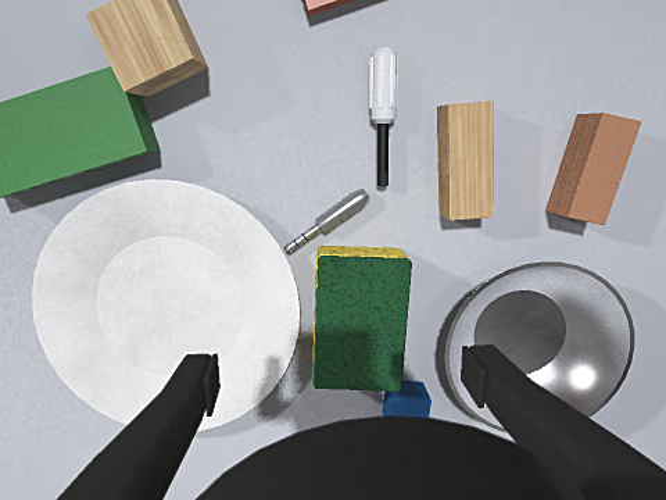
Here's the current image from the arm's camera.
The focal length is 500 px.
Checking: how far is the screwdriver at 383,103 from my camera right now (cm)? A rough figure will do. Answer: 33 centimeters
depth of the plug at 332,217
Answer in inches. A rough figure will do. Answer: 14 inches
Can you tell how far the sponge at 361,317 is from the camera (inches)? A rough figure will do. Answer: 13 inches
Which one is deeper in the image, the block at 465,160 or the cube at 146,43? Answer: the block
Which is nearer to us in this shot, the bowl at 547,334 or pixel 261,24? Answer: pixel 261,24
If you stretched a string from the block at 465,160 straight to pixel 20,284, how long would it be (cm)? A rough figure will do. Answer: 33 centimeters
